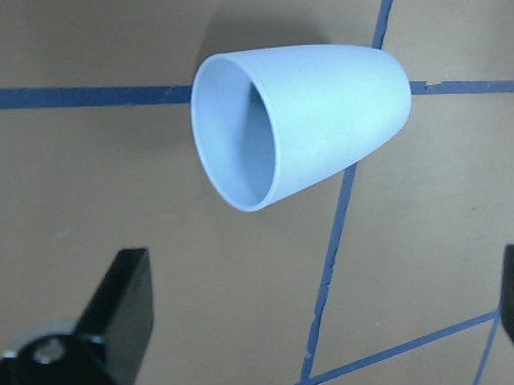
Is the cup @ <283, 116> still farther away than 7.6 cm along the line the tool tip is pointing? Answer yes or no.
yes
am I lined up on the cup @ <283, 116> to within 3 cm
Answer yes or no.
yes
